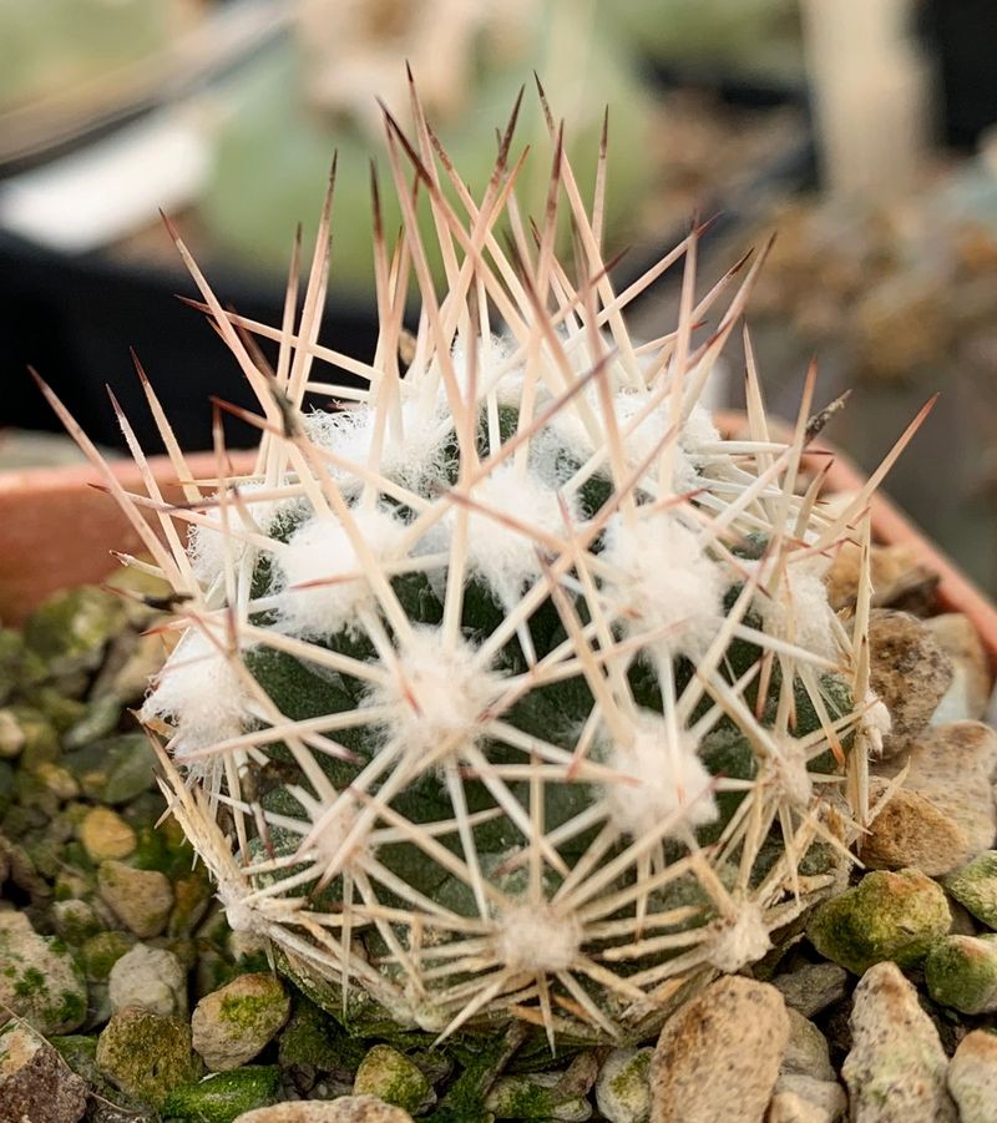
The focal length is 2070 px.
From the look of it, the white wool tuft at (664, 582) is 4 in from the camera.
Checking the pebble at (905, 674) against the cactus at (504, 640), the farther from the camera turns out to be the pebble.
